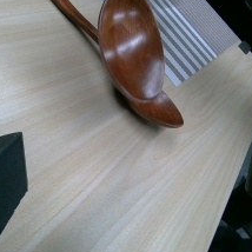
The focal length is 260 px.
[request] Guess how far the spot at pixel (104, 84) is from the lens. [m]
[reply] 0.195
[request] which is nearer, the striped mat seen at (193, 33) or the spot at pixel (204, 13)
[reply] striped mat seen at (193, 33)
[request] What's the 3D distance the striped mat seen at (193, 33) to the spot at pixel (159, 216) (m)?
[reply] 0.283
[request] The spot at pixel (41, 48) vs the spot at pixel (203, 110): is the first one nearer the camera?
[reply] yes
[request] Length of the straight line joining the spot at pixel (41, 48) and the spot at pixel (104, 159) (m)?
[reply] 0.088
[request] is the spot at pixel (213, 8) nearer to camera compared to the spot at pixel (159, 216)
[reply] no
[request] What is the depth value of the spot at pixel (104, 159) (m)?
[reply] 0.159
